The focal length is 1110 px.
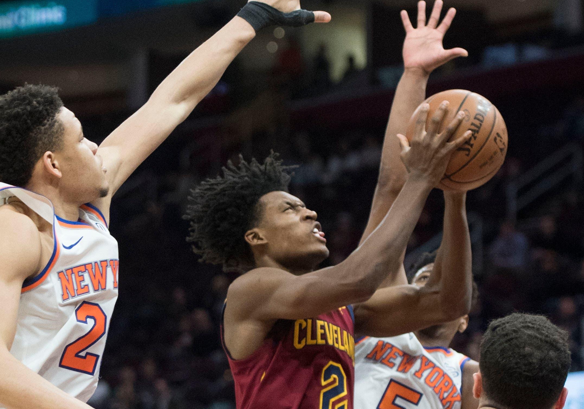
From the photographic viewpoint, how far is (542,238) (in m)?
13.1

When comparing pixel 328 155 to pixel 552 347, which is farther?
pixel 328 155

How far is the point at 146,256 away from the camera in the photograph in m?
17.5

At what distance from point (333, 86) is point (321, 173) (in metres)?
2.51

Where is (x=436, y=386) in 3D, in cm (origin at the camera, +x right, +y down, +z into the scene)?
(57, 71, 433)

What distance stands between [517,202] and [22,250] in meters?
13.1

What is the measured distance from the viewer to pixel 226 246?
3982 millimetres

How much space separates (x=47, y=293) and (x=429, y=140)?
4.17ft

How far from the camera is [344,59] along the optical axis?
22.1 m

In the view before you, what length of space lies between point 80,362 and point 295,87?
17062 mm

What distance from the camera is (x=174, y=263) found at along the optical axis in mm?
17107

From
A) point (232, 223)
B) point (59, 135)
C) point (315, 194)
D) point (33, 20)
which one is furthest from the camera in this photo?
point (33, 20)

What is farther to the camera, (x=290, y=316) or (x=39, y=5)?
(x=39, y=5)

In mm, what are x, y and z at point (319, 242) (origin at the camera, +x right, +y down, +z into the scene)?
(94, 132, 3805)

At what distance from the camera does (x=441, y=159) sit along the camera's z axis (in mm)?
3478

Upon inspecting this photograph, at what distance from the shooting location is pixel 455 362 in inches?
177

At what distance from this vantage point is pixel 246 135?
1936cm

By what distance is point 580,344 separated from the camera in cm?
1004

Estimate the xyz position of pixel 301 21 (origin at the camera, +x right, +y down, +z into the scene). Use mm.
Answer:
(34, -634, 3872)

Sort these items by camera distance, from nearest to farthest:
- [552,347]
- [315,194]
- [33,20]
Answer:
[552,347], [315,194], [33,20]

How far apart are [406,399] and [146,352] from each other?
407 inches

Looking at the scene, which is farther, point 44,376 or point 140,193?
point 140,193

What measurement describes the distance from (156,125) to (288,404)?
1.02 meters
